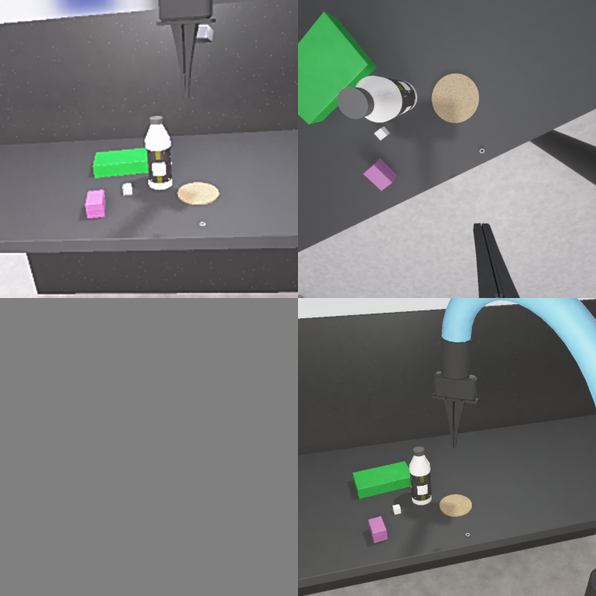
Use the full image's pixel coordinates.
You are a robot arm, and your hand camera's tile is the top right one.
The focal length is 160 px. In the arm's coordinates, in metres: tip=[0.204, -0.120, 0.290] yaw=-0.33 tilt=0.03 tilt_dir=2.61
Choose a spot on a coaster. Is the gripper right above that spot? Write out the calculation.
Coaster: pixel (455, 98)
Going straight down, the gripper lands at: (461, 134)
Gap right in the picture ≈ -0.016 m
Gap up in the picture ≈ 0.075 m
Picture right, in the arm's axes = (cos(yaw), sin(yaw)) = (cos(-0.33), sin(-0.33)) = (0.946, -0.324)
Picture up, in the arm's axes = (-sin(yaw), cos(yaw)) = (0.324, 0.946)
Move = gap right × picture right + gap up × picture up = -0.016 × (0.946, -0.324) + 0.075 × (0.324, 0.946) = (0.009, 0.076) m
Target = tip + move = (0.204, -0.120) + (0.009, 0.076) = (0.213, -0.044) m
Length of the move = √(0.009² + 0.076²) = 0.077 m
Lined up (within 0.02 m)? 0.077 ≥ 0.02, so no
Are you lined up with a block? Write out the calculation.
Block: pixel (382, 133)
Going straight down, the gripper lands at: (461, 134)
Gap right in the picture ≈ -0.161 m
Gap up in the picture ≈ 0.005 m
Picture right, in the arm's axes = (cos(yaw), sin(yaw)) = (cos(-0.33), sin(-0.33)) = (0.946, -0.324)
Picture up, in the arm's axes = (-sin(yaw), cos(yaw)) = (0.324, 0.946)
Move = gap right × picture right + gap up × picture up = -0.161 × (0.946, -0.324) + 0.005 × (0.324, 0.946) = (-0.151, 0.057) m
Target = tip + move = (0.204, -0.120) + (-0.151, 0.057) = (0.053, -0.063) m
Length of the move = √((-0.151)² + 0.057²) = 0.161 m
Lined up (within 0.02 m)? 0.161 ≥ 0.02, so no
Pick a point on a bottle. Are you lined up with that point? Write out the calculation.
Bottle: pixel (377, 99)
Going straight down, the gripper lands at: (461, 134)
Gap right in the picture ≈ -0.104 m
Gap up in the picture ≈ 0.079 m
Picture right, in the arm's axes = (cos(yaw), sin(yaw)) = (cos(-0.33), sin(-0.33)) = (0.946, -0.324)
Picture up, in the arm's axes = (-sin(yaw), cos(yaw)) = (0.324, 0.946)
Move = gap right × picture right + gap up × picture up = -0.104 × (0.946, -0.324) + 0.079 × (0.324, 0.946) = (-0.073, 0.108) m
Target = tip + move = (0.204, -0.120) + (-0.073, 0.108) = (0.131, -0.012) m
Length of the move = √((-0.073)² + 0.108²) = 0.130 m
Lined up (within 0.02 m)? 0.130 ≥ 0.02, so no
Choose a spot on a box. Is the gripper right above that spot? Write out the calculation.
Box: pixel (327, 67)
Going straight down, the gripper lands at: (461, 134)
Gap right in the picture ≈ -0.231 m
Gap up in the picture ≈ 0.121 m
Picture right, in the arm's axes = (cos(yaw), sin(yaw)) = (cos(-0.33), sin(-0.33)) = (0.946, -0.324)
Picture up, in the arm's axes = (-sin(yaw), cos(yaw)) = (0.324, 0.946)
Move = gap right × picture right + gap up × picture up = -0.231 × (0.946, -0.324) + 0.121 × (0.324, 0.946) = (-0.179, 0.189) m
Target = tip + move = (0.204, -0.120) + (-0.179, 0.189) = (0.025, 0.069) m
Length of the move = √((-0.179)² + 0.189²) = 0.260 m
Lined up (within 0.02 m)? 0.260 ≥ 0.02, so no
